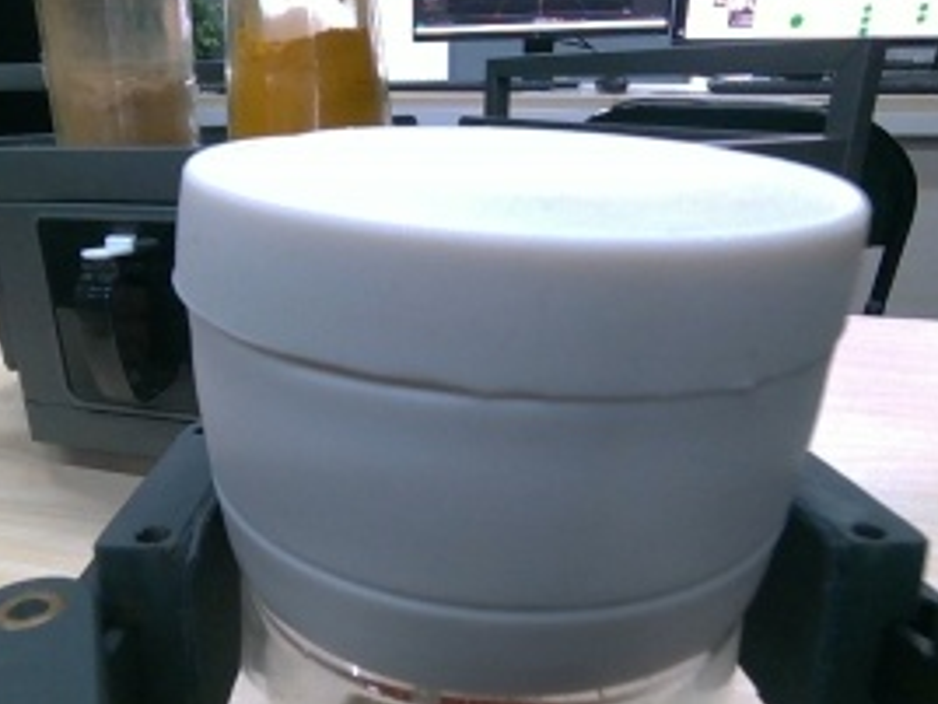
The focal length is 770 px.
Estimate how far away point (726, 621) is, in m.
0.074
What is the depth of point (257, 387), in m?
0.062
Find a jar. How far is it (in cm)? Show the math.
Position in the image: (306, 85)
Opposite edges: (229, 66), (383, 66)
Size in pixels = 383 − 229 = 154 px
Real size ≈ 6.1 cm
Distance from the camera = focal length × real size / size in pixels = 770 × 6.1 / 154 = 30.5 cm
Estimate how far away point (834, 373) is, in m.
0.490
